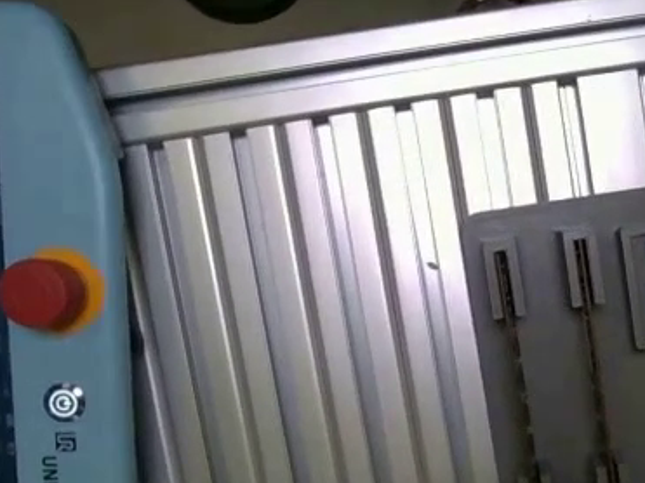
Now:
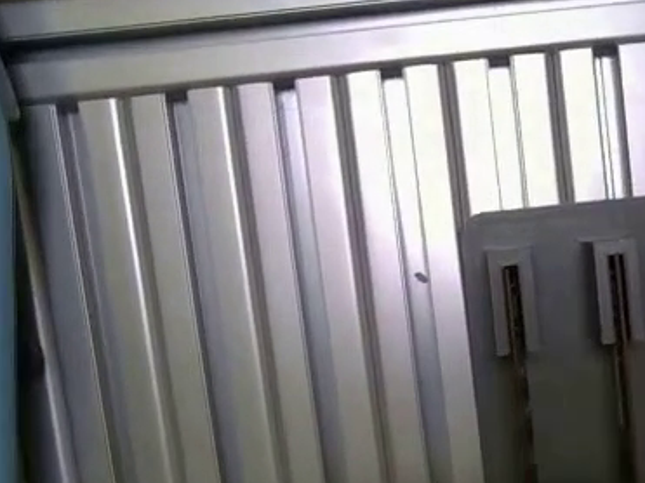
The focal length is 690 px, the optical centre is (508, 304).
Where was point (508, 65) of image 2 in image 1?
[492, 97]
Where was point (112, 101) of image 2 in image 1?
[188, 140]
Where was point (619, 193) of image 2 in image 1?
[583, 191]
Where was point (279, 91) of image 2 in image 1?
[316, 125]
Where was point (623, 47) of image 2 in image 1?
[580, 79]
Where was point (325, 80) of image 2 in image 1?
[352, 116]
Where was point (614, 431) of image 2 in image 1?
[588, 377]
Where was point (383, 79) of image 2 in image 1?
[396, 112]
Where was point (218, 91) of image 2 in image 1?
[269, 128]
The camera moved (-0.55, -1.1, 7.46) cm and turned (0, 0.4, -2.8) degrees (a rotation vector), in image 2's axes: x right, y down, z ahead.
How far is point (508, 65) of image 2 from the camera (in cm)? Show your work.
Same point in image 1: (492, 97)
Lens distortion: small
Corrected for the turn = (492, 97) rotated by (0, -0.4, 2.8) degrees = (497, 96)
Disparity in y = 96 - 65 = 31 px
Pixels from centre = 96 - 304 = -208 px
Depth = (focal length × move down - pixels from centre × move ahead) / disparity = (690 × (-1.1) - (-208) × 7.46) / 31 = (-759 - (-1551.68)) / 31 = 792.68 / 31 = 25.6 cm
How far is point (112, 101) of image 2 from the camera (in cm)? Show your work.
Same point in image 1: (188, 140)
Lens distortion: small
Corrected for the turn = (188, 140) rotated by (0, -0.4, 2.8) degrees = (191, 124)
Disparity in x = 191 - 112 = 79 px
Pixels from centre = 191 - 508 = -317 px
Depth = (focal length × move right - pixels from centre × move ahead) / disparity = (690 × (-0.55) - (-317) × 7.46) / 79 = (-379.5 - (-2364.82)) / 79 = 1985.32 / 79 = 25.1 cm
